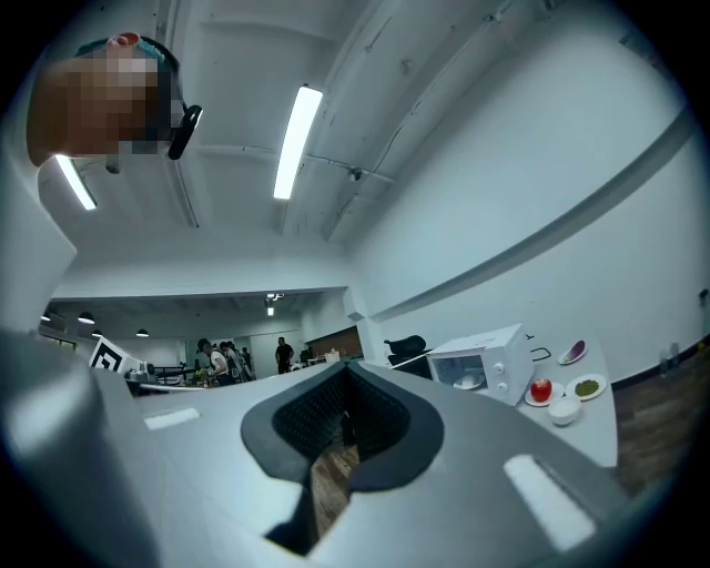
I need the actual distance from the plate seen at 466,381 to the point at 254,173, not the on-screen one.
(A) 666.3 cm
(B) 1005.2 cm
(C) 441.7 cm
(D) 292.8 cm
(D) 292.8 cm
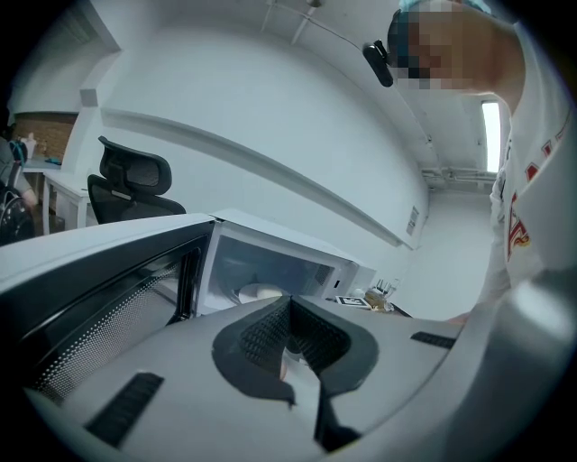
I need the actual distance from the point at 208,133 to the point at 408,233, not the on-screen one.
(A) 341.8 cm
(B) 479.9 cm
(A) 341.8 cm
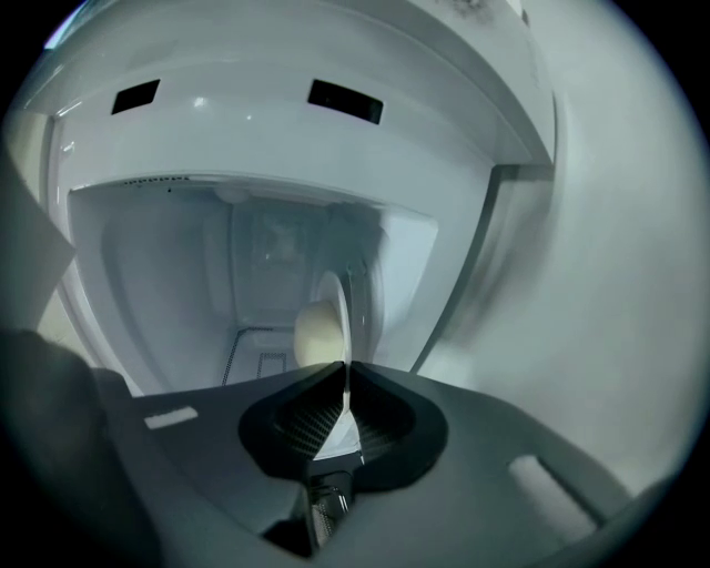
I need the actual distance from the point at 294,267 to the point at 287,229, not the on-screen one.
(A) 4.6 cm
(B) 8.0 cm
(B) 8.0 cm
